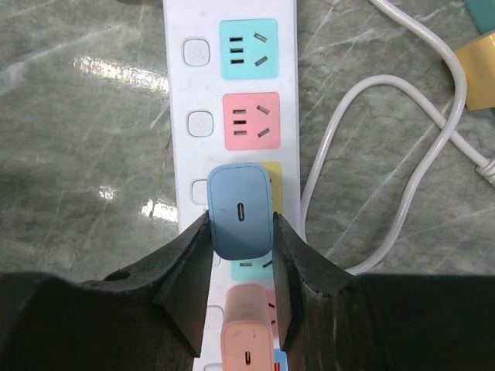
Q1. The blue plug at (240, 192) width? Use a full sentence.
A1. A grasp on the blue plug at (240, 192) requires a jaw opening of about 2.7cm.

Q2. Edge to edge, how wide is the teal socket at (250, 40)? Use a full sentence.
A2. The breadth of the teal socket at (250, 40) is about 3.4cm.

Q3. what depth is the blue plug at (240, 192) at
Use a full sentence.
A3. The camera depth at the blue plug at (240, 192) is 13.1cm.

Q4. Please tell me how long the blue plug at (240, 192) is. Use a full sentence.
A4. From one end to the other, the blue plug at (240, 192) is roughly 4.3cm.

